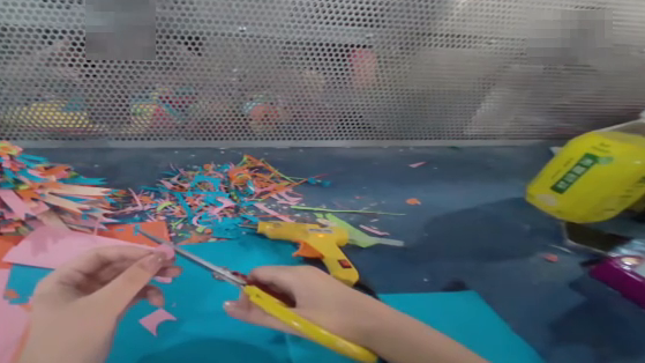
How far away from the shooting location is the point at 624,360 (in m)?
0.387

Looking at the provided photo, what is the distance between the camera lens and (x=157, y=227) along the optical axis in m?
0.388

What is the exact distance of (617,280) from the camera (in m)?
0.500

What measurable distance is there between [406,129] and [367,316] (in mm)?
708

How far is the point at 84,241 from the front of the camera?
326 millimetres

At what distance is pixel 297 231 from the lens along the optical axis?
16.42 inches

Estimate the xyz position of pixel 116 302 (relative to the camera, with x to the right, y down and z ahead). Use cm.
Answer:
(-11.9, 9.5, 18.6)

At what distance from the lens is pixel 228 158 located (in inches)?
24.17

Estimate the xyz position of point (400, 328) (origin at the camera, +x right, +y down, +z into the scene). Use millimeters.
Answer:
(46, 123, 246)

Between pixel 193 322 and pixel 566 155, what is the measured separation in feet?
1.926

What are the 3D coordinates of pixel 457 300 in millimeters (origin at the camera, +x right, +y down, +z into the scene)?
(127, 156, 402)

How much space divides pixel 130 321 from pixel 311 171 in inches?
16.71

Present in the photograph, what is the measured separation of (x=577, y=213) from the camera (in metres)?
0.642

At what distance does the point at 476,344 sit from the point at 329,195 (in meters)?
0.287

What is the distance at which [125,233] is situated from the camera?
35.9 cm

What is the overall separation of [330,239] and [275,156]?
0.978ft

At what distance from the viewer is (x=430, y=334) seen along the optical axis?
25.1cm
